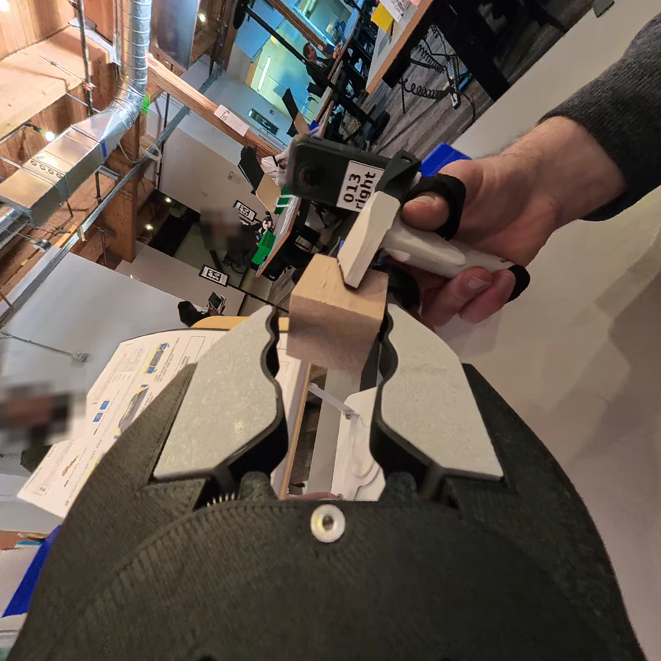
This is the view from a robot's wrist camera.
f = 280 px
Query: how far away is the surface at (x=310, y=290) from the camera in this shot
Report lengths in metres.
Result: The surface at (x=310, y=290) sits about 0.116 metres away.
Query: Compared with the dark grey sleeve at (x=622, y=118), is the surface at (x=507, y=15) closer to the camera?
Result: No
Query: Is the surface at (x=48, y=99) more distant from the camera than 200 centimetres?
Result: Yes
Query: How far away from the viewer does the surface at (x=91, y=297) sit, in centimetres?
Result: It's roughly 391.3 centimetres from the lens.
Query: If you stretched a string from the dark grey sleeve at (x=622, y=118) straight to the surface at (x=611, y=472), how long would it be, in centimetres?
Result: I get 25.2 centimetres.
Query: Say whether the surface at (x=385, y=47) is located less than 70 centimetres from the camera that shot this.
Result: No
